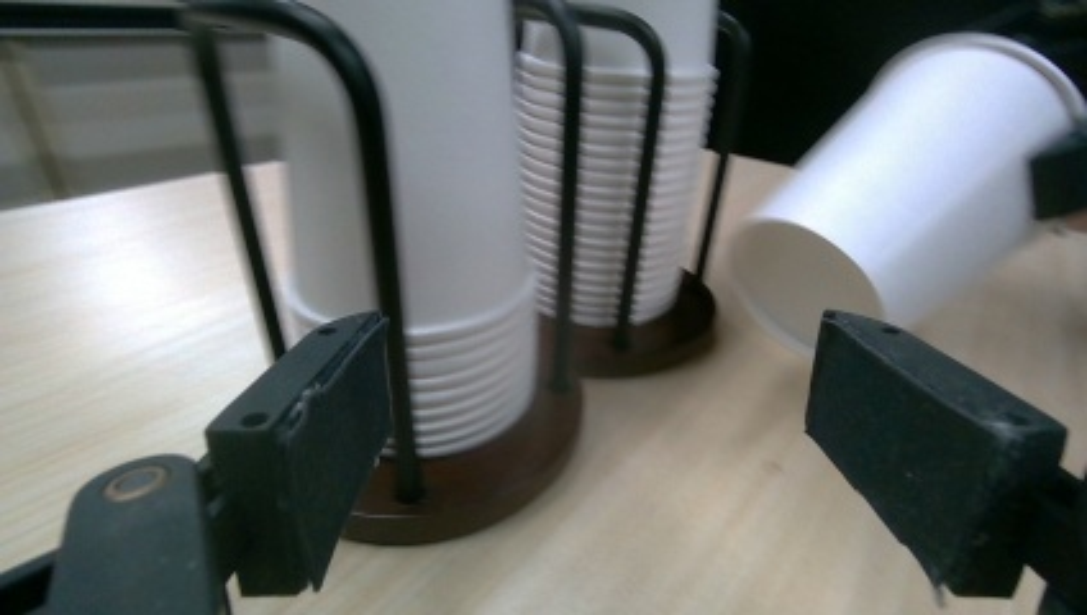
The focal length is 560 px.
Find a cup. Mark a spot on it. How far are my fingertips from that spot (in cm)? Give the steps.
Where the fingertips would meet: pixel (591, 345), depth ≈ 11.4 cm
Cup: pixel (896, 216), depth ≈ 14.9 cm
Forward = object depth − fingertip depth = 14.9 − 11.4 = 3.5 cm
Right of the fingertips ≈ 8.5 cm
Down from the fingertips ≈ -3.2 cm
Total distance = √(forward² + right² + down²) = √(3.5² + 8.5² + (-3.2)²) = 9.7 cm
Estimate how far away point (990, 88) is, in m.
0.157
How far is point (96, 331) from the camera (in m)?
0.238
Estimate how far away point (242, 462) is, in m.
0.063
